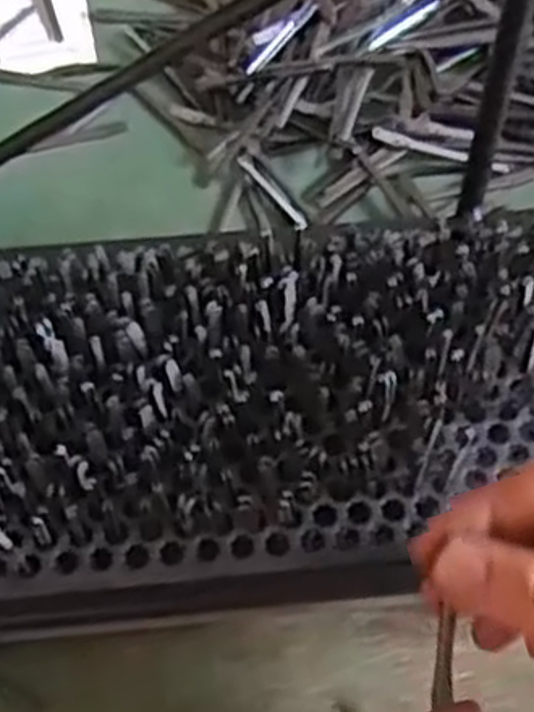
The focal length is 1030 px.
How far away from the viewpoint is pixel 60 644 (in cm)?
40.0

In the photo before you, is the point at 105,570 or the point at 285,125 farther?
the point at 285,125

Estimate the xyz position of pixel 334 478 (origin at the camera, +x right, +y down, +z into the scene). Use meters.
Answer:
(0.023, 0.042, 0.354)

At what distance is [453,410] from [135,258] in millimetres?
130

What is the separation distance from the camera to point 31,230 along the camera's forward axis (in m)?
0.479

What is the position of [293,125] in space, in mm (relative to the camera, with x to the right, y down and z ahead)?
(13, -113, 508)

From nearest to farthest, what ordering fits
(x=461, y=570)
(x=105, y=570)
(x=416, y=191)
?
(x=461, y=570), (x=105, y=570), (x=416, y=191)

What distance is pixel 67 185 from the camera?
0.496 metres

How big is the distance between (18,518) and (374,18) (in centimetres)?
33.0

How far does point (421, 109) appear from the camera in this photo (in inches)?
20.30

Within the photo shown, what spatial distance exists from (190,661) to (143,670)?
0.018 meters

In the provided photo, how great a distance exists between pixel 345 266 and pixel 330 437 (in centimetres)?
6.4

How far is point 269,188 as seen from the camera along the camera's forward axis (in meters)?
0.494

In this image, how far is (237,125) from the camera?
51.7cm

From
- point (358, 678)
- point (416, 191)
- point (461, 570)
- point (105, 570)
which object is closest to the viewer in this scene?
point (461, 570)

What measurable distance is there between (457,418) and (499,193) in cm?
17.0

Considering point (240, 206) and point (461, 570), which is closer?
point (461, 570)

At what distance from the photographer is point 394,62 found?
1.714 ft

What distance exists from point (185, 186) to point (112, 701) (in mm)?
241

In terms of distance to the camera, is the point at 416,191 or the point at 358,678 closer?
the point at 358,678

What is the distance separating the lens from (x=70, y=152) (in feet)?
1.666

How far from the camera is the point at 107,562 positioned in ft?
1.122

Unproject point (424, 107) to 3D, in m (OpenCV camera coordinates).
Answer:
(0.079, -0.123, 0.516)
